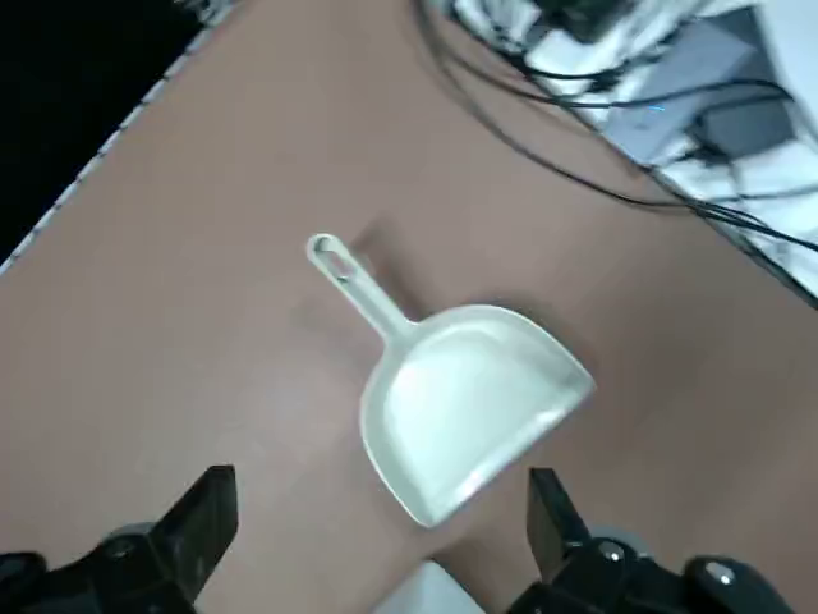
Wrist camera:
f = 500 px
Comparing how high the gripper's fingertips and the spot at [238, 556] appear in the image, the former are higher.
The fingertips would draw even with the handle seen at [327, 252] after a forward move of 373 mm.
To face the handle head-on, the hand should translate 85 mm left and 68 mm up.
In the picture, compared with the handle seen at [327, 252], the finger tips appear lower.
